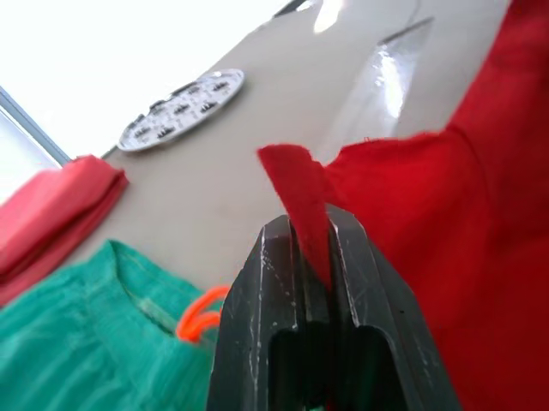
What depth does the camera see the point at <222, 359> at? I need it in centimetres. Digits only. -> 5.4
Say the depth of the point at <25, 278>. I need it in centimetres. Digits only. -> 31.2
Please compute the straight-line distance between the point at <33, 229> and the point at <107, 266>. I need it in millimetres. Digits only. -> 112
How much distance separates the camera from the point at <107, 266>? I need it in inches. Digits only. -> 10.3
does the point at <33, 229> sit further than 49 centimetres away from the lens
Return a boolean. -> false
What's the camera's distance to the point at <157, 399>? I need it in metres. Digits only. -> 0.143
